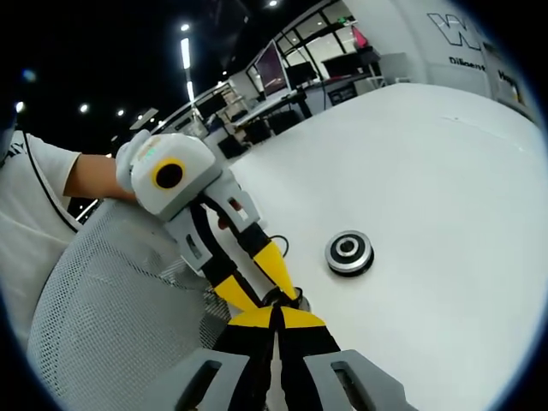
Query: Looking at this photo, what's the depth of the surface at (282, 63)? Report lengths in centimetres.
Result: ~47.7 centimetres
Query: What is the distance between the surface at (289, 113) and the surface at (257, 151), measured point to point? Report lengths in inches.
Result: ~81.8 inches
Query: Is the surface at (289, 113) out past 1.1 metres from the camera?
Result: yes
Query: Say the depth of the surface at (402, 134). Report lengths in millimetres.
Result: ~261 millimetres
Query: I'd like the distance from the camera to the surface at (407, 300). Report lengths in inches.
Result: ~4.1 inches
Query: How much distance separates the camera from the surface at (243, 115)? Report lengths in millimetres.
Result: ~786 millimetres
